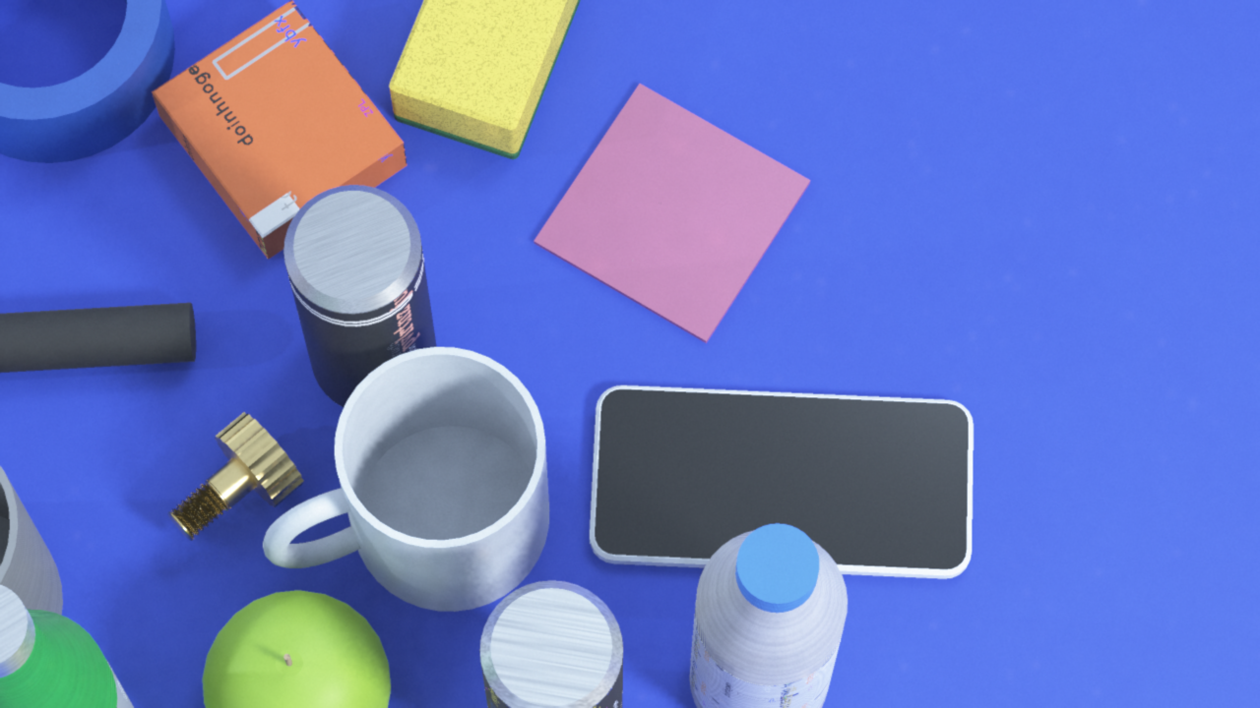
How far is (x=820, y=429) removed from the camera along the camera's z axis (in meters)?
1.439

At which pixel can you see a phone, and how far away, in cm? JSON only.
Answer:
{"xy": [783, 469], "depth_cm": 143.4}

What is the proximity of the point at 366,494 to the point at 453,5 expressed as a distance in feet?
0.697

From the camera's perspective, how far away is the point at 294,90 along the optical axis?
1467mm

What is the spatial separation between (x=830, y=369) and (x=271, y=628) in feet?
0.879

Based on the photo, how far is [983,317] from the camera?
146.5 cm

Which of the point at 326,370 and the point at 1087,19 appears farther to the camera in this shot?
the point at 1087,19

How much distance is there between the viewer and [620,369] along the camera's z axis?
4.778ft

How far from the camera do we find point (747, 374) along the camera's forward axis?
1.456 metres

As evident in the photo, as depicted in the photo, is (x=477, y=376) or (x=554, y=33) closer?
(x=477, y=376)

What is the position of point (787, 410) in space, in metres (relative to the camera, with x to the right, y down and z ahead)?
(0.065, 0.024, 1.442)

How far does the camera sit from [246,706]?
1344mm

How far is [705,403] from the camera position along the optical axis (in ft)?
4.734

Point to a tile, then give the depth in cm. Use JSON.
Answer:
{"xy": [672, 212], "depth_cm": 147.6}

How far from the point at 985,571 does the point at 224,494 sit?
0.314 meters

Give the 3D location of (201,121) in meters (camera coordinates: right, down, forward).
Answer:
(-0.181, -0.098, 1.463)

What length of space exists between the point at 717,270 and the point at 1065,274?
0.148 meters

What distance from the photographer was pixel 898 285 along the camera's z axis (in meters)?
1.469

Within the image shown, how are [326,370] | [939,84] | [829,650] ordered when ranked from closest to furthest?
[829,650]
[326,370]
[939,84]
